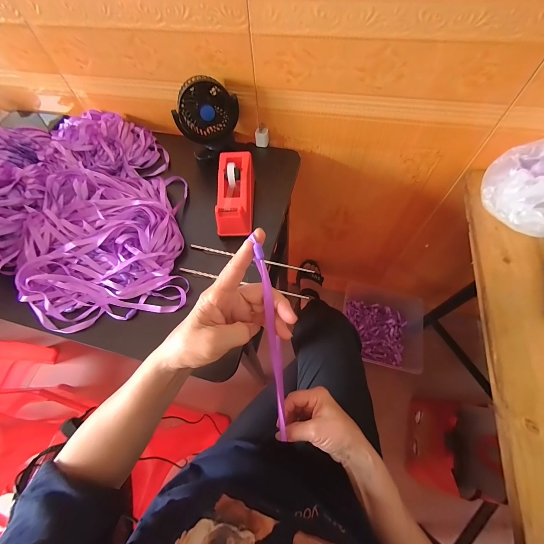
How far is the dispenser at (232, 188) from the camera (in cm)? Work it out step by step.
Edge pixels: (236, 151), (232, 236)
Actual size ≈ 15.5 cm
Apparent size = √((236 - 232)² + (236 - 151)²) = 85 px
Focal length ≈ 260 px
Depth = focal length × actual size / apparent size = 260 × 15.5 / 85 = 47.4 cm
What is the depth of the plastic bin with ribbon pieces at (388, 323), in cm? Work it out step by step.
Edge pixels: (349, 285), (420, 373)
Actual size ≈ 46.3 cm
Apparent size = √((420 - 349)² + (373 - 285)²) = 113 px
Depth = focal length × actual size / apparent size = 260 × 46.3 / 113 = 106.5 cm
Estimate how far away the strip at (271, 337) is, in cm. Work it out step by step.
Edge pixels: (252, 232), (285, 441)
Actual size ≈ 24.8 cm
Apparent size = √((285 - 252)² + (441 - 232)²) = 212 px
Depth = focal length × actual size / apparent size = 260 × 24.8 / 212 = 30.4 cm
